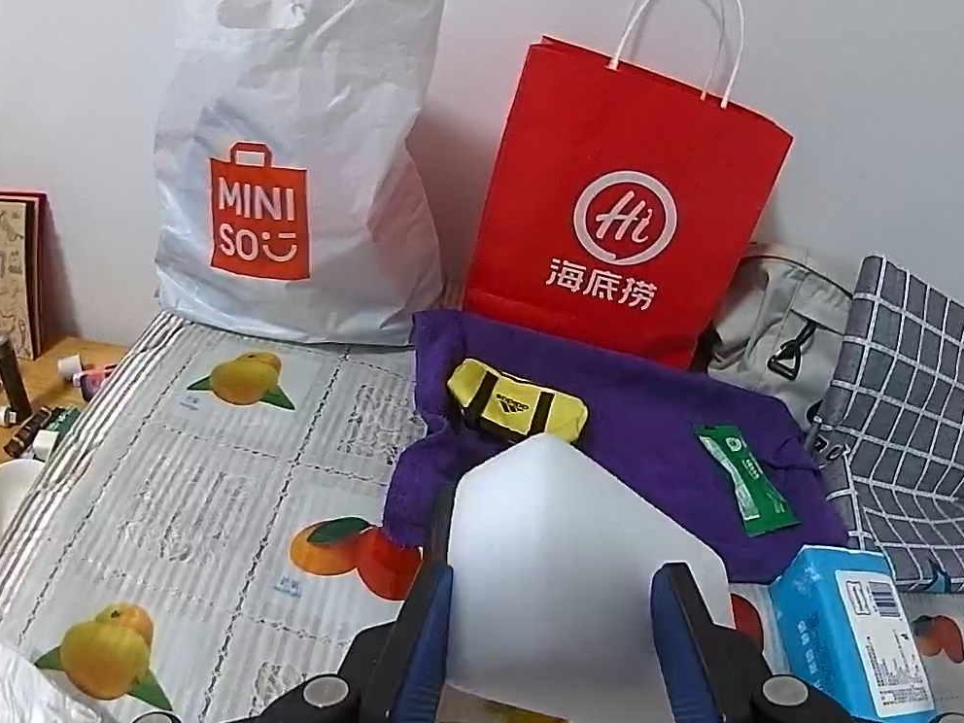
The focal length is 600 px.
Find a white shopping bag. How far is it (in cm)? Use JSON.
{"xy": [290, 188], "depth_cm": 35.0}
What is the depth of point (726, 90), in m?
0.501
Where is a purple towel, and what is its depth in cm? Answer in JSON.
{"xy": [646, 406], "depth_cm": 54.4}
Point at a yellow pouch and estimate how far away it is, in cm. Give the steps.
Location: (505, 406)
Edges: (448, 383), (580, 433)
Span in pixels = sqrt((580 - 448)**2 + (433 - 383)**2) = 141 px
Actual span ~ 10.4 cm
Depth = focal length * actual span / span in pixels = 600 * 10.4 / 141 = 44.3 cm
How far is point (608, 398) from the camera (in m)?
0.536
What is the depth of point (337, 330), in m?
0.455
